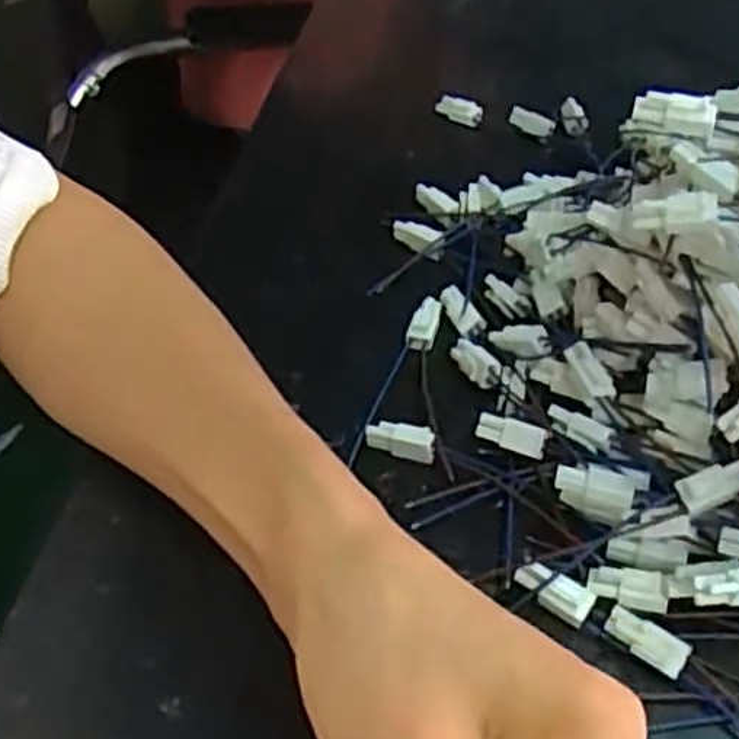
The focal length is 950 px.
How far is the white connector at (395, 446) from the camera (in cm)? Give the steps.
Edge pixels: (364, 435), (435, 447)
Real span ~ 2.6 cm
Apparent span = sqrt((435 - 364)**2 + (447 - 435)**2) = 72 px
Distance from the camera = focal length * real span / apparent span = 950 * 2.6 / 72 = 34.3 cm
